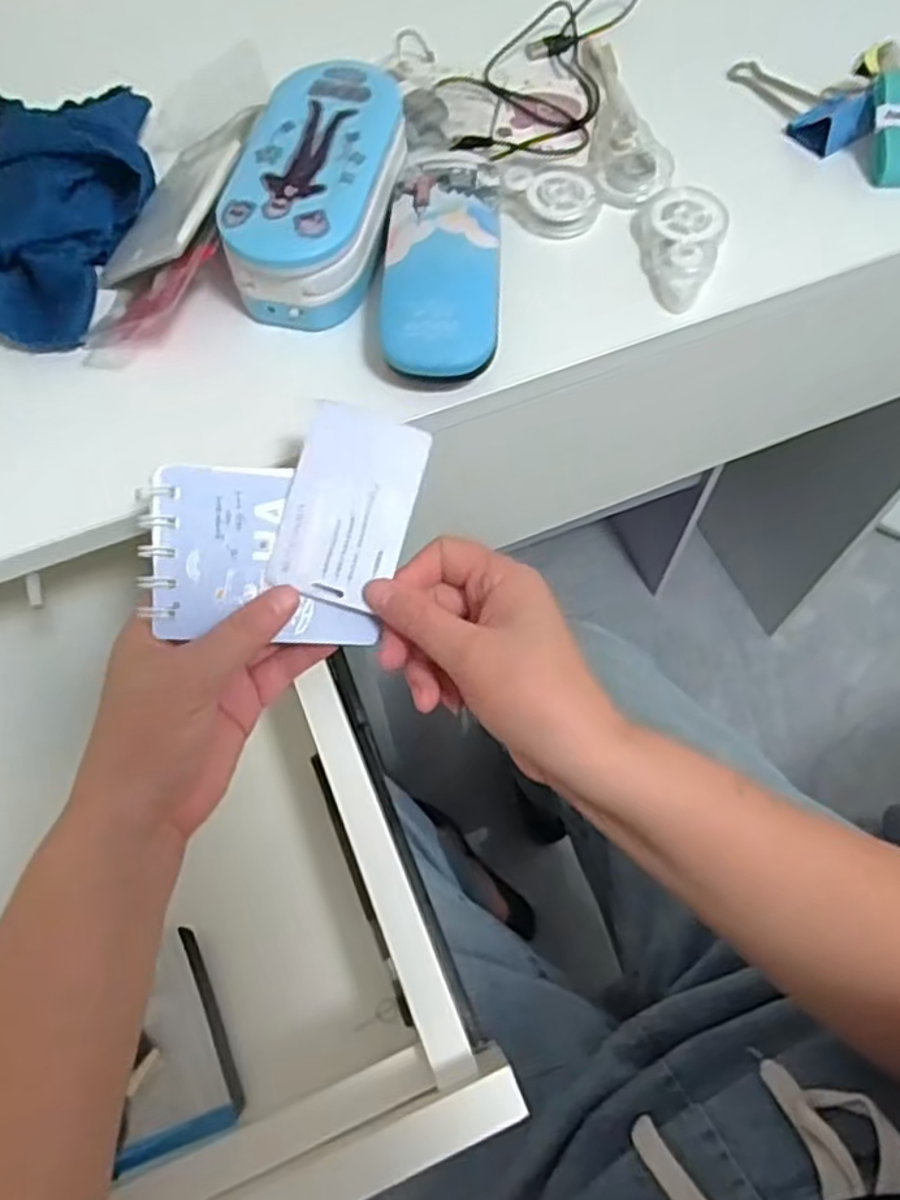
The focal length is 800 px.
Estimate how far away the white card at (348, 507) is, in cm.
35.7
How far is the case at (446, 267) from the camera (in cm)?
42.7
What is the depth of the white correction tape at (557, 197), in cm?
47.4
